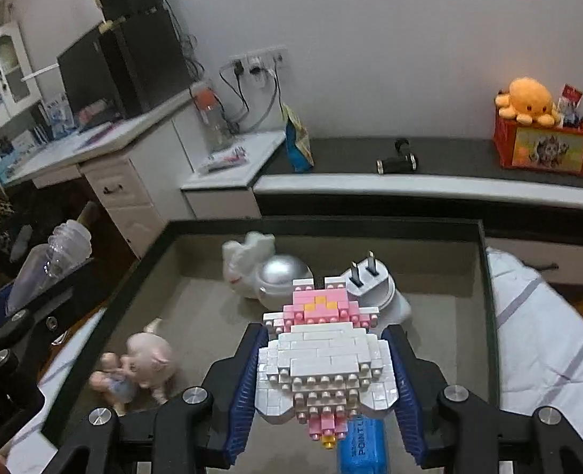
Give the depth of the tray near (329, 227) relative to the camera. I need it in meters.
0.253 meters
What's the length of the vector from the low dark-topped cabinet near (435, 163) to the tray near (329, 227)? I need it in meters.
0.829 meters
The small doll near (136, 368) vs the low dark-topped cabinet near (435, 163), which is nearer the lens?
The small doll
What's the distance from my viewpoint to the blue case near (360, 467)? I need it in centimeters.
14.1 centimeters
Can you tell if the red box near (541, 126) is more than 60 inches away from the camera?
No
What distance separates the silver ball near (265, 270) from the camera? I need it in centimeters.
23.9 centimeters
